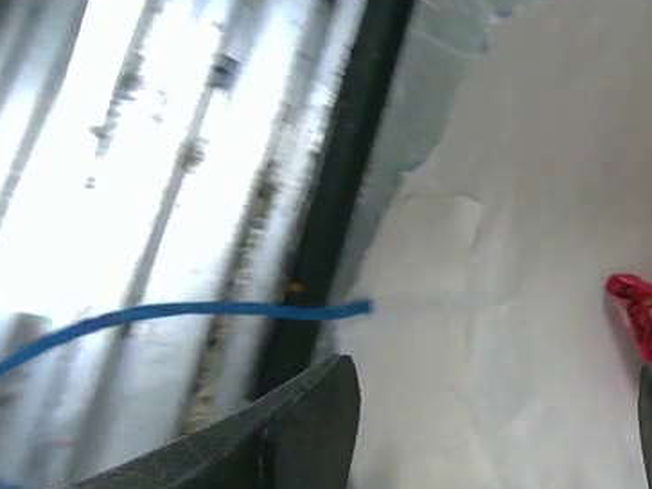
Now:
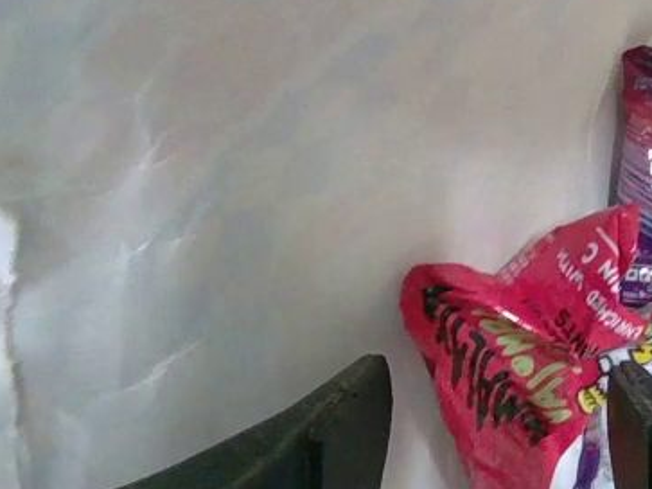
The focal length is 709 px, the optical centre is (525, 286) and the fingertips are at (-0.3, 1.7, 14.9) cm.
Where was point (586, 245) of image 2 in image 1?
out of view
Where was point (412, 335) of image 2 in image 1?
[616, 311]
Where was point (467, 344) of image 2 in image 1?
[645, 325]
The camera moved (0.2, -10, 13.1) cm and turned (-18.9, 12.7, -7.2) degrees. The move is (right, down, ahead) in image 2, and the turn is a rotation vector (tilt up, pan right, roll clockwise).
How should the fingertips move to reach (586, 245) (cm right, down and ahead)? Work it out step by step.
Match in image 1: out of view, so can't triangulate
Depth by eye ~ 16.8 cm
Right of the camera = (x - centre x) * depth / focal length = (586 - 525) * 16.8 / 709 = 1.4 cm
Down from the camera = (y - centre y) * depth / focal length = (245 - 286) * 16.8 / 709 = -1.0 cm
Offset = (right, down, depth) - fingertips = (1.4, -1.0, 16.8) - (-0.3, 1.7, 14.9) = (1.7, -2.7, 1.9) cm
Would the fingertips close on that exact spot? no
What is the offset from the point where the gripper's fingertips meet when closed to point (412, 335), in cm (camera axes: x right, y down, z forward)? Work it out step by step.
Match in image 1: (616, 311)
Lens distortion: small
Corrected for the turn = (616, 311) rotated by (18.9, -12.7, 7.2) degrees = (469, 73)
Disparity in y = 73 - 335 = -262 px
Pixels from centre = 73 - 286 = -213 px
Depth = (focal length * move down - pixels from centre * move ahead) / disparity = (709 * (-10) - (-213) * 13.1) / (-262) = (-7090 - (-2790.3)) / (-262) = -4299.7 / (-262) = 16.4 cm
Right of the camera = (x - centre x) * depth / focal length = (412 - 525) * 16.4 / 709 = -2.6 cm
Down from the camera = (y - centre y) * depth / focal length = (335 - 286) * 16.4 / 709 = 1.1 cm
Offset = (right, down, depth) - fingertips = (-2.6, 1.1, 16.4) - (-0.3, 1.7, 14.9) = (-2.3, -0.6, 1.5) cm
Would the fingertips close on that exact spot? maybe
